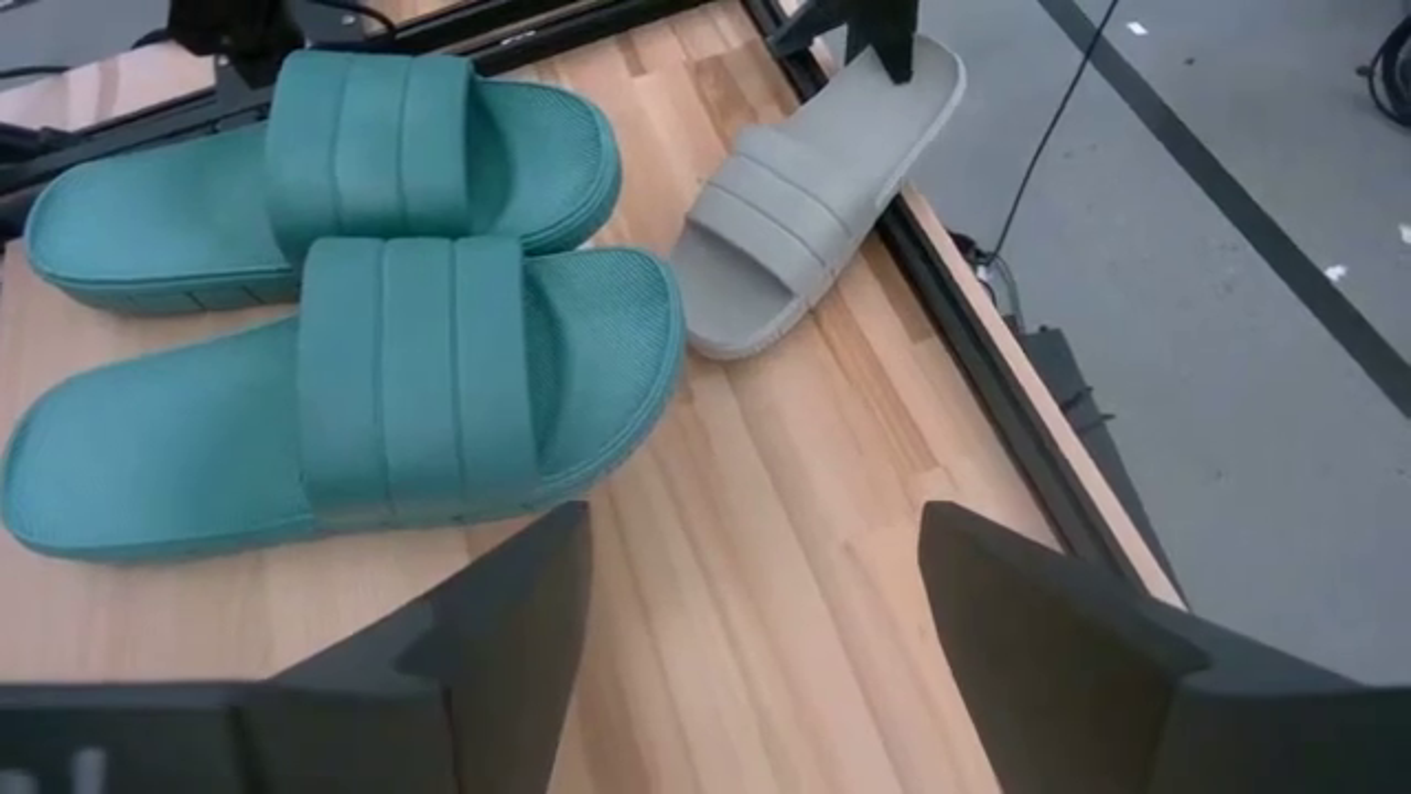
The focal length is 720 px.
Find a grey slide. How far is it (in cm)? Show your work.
Pixel: (790, 201)
Edges: (736, 141), (867, 231)
Size in the image = sqrt((867 - 736)^2 + (231 - 141)^2) = 159 px
Physical size ≈ 9.9 cm
Depth = focal length * physical size / size in the image = 720 * 9.9 / 159 = 44.8 cm
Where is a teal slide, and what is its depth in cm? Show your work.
Pixel: (457, 387)
Edges: (322, 241), (357, 530)
Size in the image = sqrt((357 - 322)^2 + (530 - 241)^2) = 291 px
Physical size ≈ 10.0 cm
Depth = focal length * physical size / size in the image = 720 * 10.0 / 291 = 24.7 cm
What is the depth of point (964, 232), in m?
1.526
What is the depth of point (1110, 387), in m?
1.352
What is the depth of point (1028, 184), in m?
1.567
